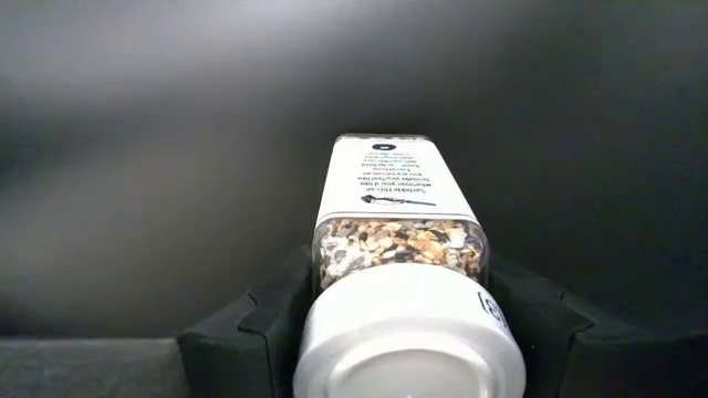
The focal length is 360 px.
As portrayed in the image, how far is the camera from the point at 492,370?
0.220 feet

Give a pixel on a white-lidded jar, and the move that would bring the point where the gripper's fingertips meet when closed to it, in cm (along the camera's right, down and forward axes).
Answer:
(401,271), offset (-0.1, -0.5, -3.4)

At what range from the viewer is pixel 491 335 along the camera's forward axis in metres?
0.065

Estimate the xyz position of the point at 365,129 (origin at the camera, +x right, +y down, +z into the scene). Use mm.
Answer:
(4, -35, 174)

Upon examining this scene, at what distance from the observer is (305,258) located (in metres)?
0.093

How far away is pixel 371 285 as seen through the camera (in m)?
0.073

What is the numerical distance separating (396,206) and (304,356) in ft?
0.150

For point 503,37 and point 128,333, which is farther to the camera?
point 128,333

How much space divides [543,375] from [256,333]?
0.170ft

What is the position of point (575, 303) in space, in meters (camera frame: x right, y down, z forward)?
(0.043, 0.020, 0.069)

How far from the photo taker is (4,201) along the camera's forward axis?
0.191m

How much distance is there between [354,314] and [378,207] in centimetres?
3.5

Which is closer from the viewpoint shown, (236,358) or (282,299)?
(236,358)

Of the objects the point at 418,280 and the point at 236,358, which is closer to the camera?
the point at 236,358

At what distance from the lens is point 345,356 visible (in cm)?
6.6

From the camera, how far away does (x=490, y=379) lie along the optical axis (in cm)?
6.6

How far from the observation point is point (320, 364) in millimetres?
66

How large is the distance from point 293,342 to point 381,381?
18 mm
